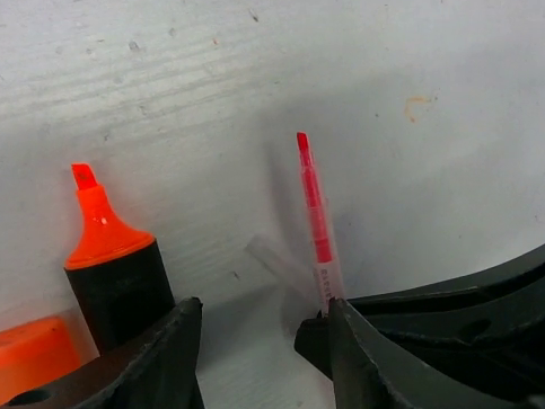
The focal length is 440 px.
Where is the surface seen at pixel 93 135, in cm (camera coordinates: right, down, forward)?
(-5.5, -2.1, 13.9)

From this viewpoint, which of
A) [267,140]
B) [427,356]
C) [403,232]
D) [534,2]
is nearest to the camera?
[427,356]

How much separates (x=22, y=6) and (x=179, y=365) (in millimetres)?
108

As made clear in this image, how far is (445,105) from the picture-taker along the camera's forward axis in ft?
0.663

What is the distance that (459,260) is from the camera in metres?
0.217

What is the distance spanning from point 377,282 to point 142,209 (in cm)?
10.6

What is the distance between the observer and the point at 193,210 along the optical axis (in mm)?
155

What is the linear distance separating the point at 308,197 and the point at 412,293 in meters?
0.053

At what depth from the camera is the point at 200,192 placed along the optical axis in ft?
0.509

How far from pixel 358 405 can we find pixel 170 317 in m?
0.057

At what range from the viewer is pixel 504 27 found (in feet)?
0.705

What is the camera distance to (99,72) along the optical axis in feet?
0.455

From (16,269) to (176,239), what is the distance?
0.048m

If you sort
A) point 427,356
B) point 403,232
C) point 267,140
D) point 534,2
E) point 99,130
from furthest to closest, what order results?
point 534,2 → point 403,232 → point 267,140 → point 99,130 → point 427,356

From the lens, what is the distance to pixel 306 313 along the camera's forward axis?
17.9 cm

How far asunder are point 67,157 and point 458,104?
0.168 metres

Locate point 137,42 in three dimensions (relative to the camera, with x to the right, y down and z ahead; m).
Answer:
(-0.042, -0.050, 0.142)

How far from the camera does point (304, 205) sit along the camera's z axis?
174mm

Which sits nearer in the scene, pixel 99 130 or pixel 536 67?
pixel 99 130

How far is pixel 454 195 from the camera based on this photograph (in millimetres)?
210

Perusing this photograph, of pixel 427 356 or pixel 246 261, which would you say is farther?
pixel 246 261

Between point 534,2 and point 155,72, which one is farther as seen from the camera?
point 534,2

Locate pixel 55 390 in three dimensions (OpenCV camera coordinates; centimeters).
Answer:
(-3.8, 3.2, 7.5)
